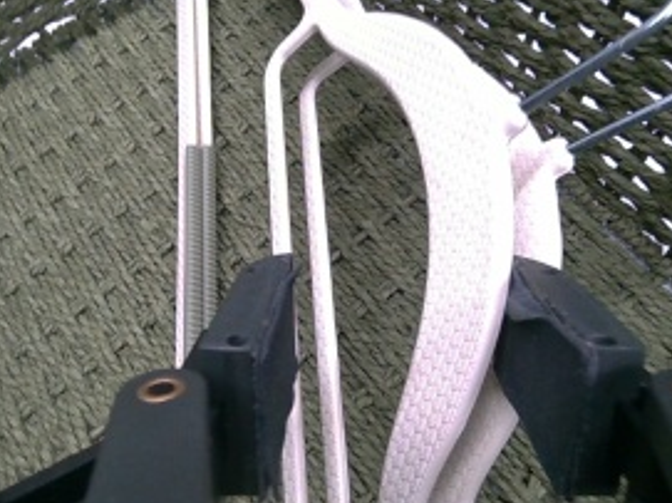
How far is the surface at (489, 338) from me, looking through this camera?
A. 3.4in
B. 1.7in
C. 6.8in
A.
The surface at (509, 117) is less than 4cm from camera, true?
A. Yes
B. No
B.
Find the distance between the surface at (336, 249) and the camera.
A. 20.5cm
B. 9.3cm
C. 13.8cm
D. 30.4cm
A.
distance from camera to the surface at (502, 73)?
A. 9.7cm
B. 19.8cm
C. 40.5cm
B.
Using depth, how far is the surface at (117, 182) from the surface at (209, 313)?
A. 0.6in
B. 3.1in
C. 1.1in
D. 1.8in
B.
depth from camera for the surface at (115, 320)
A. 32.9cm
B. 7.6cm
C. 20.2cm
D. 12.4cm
C.
